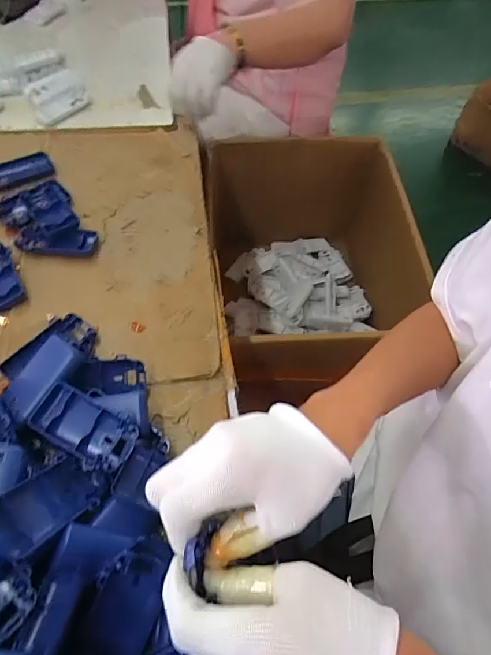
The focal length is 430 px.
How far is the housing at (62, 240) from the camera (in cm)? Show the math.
Endpoints: (14, 239), (99, 242)
Physical span: about 10.8 cm
Span in the image = sqrt((99 - 14)^2 + (242 - 239)^2) = 85 px
Distance = focal length * physical span / span in the image = 430 * 10.8 / 85 = 54.6 cm
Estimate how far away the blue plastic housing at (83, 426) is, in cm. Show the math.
Endpoints: (41, 402), (128, 456)
Physical span: about 9.1 cm
Span in the image = sqrt((128 - 41)^2 + (456 - 402)^2) = 102 px
Distance = focal length * physical span / span in the image = 430 * 9.1 / 102 = 38.4 cm
